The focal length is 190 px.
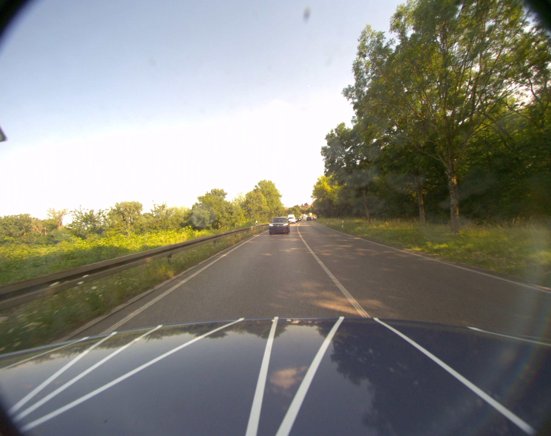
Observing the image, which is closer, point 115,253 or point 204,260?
point 204,260

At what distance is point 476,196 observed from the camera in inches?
757

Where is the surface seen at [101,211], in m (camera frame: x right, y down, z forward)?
(-19.53, -0.91, 21.55)

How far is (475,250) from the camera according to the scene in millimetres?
7651

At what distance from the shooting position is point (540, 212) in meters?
15.1

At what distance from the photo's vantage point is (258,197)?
178 ft

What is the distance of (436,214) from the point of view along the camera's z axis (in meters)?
23.7

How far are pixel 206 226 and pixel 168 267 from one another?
25616mm

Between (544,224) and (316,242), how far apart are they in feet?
57.6

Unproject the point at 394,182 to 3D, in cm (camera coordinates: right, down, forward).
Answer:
(1765, -563, 2897)

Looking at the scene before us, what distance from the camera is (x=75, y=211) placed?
20610 millimetres

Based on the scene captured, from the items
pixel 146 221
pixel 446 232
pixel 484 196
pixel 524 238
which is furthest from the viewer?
pixel 146 221

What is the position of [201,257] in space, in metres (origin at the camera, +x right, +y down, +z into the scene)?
(-2.83, 1.42, 7.31)

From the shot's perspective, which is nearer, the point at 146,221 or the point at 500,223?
the point at 500,223

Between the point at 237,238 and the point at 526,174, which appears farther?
the point at 526,174

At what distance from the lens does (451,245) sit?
8946mm

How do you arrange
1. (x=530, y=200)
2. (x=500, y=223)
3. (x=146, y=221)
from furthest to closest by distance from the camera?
(x=146, y=221) → (x=500, y=223) → (x=530, y=200)

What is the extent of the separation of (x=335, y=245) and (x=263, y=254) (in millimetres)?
4423

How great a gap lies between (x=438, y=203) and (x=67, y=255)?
109ft

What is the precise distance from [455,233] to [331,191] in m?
44.9

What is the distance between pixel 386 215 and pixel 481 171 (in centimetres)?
1225

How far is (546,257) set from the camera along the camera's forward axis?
582 centimetres

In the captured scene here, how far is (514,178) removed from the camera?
16475 mm
